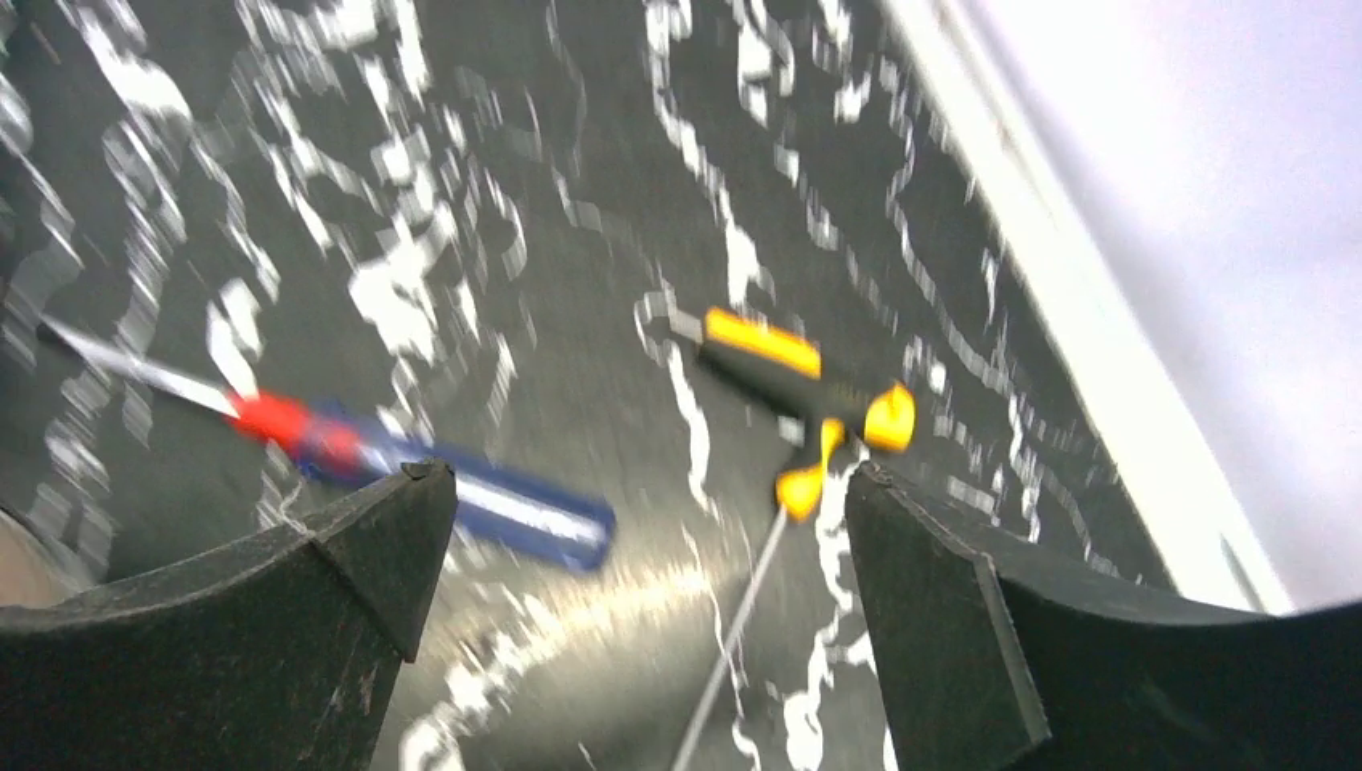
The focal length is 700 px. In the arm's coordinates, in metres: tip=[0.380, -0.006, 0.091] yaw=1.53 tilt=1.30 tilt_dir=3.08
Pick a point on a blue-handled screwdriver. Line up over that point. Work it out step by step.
Blue-handled screwdriver: at (551, 522)
Where the gripper would land: (634, 550)
Error right in the picture ≈ -0.025 m
Error up in the picture ≈ 0.005 m
Picture right, in the arm's axes = (cos(yaw), sin(yaw)) = (cos(1.53), sin(1.53)) = (0.041, 0.999)
Picture up, in the arm's axes = (-sin(yaw), cos(yaw)) = (-0.999, 0.041)
Move = error right * picture right + error up * picture up = -0.025 * (0.041, 0.999) + 0.005 * (-0.999, 0.041) = (-0.006, -0.025) m
Target = tip + move = (0.380, -0.006) + (-0.006, -0.025) = (0.374, -0.031) m
Length of the move = sqrt((-0.006)^2 + (-0.025)^2) = 0.026 m
Lined up to begin with (within 0.02 m)? 0.026 >= 0.02, so no
